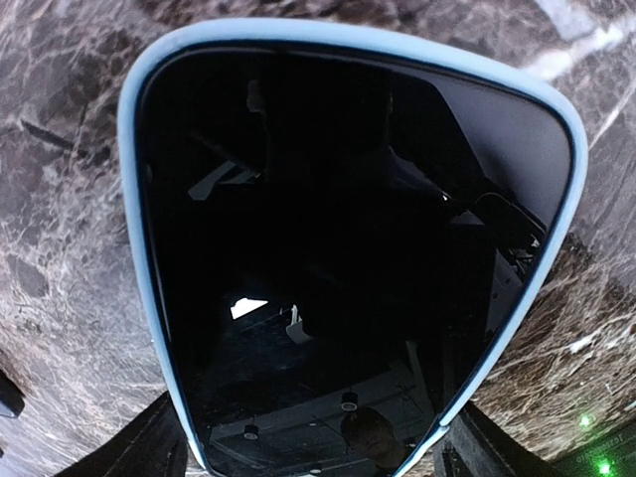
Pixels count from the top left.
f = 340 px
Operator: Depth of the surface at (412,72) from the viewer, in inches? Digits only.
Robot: 1.9
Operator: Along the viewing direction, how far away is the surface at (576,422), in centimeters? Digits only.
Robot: 11.2
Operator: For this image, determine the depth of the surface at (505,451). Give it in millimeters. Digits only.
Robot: 55
